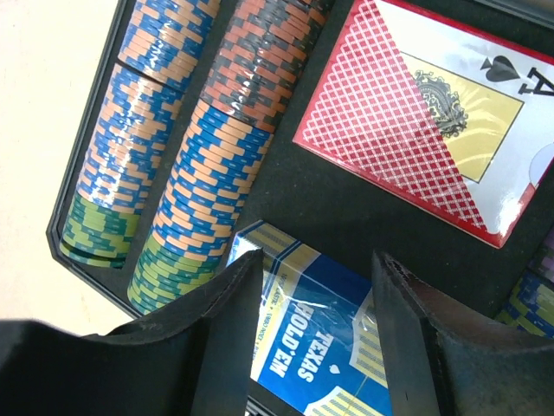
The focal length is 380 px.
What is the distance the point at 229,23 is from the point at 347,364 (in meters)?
0.15

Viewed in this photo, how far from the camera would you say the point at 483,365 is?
0.05 m

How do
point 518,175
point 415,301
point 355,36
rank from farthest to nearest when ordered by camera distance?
point 355,36, point 518,175, point 415,301

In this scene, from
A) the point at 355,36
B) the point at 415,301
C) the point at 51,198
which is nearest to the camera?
the point at 415,301

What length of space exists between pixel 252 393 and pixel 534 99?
0.572 ft

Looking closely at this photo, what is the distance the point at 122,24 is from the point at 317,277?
154 millimetres

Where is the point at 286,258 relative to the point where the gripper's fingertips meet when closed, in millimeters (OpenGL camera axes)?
(-11, 7, -9)

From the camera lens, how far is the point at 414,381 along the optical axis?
0.08 meters

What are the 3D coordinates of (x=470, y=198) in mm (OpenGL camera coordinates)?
(70, 3, -129)

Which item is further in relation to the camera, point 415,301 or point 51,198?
point 51,198

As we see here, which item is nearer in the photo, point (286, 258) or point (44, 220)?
point (286, 258)

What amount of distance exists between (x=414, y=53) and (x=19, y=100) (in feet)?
1.05

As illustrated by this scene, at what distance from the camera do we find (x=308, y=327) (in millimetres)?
153

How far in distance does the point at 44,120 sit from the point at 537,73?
333 millimetres

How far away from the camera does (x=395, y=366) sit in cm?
10.3

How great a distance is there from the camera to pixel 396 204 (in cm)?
14.8

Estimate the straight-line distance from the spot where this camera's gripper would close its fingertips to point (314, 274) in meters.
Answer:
0.005

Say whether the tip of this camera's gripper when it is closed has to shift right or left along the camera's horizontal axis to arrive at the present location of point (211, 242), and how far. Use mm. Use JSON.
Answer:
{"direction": "left", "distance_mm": 45}

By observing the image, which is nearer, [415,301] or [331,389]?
[415,301]

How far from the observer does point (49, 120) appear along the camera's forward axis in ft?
1.02

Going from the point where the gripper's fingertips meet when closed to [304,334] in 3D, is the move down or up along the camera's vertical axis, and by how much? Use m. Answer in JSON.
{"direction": "down", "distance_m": 0.024}

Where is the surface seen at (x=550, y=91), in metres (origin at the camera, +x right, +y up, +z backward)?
(0.091, 0.039, -0.116)

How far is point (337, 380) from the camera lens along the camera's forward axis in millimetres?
151

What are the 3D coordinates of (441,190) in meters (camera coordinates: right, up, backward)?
(0.061, 0.007, -0.133)

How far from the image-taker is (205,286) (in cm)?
10.6

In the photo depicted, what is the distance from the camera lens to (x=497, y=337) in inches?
2.48

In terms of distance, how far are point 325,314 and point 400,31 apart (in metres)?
0.11
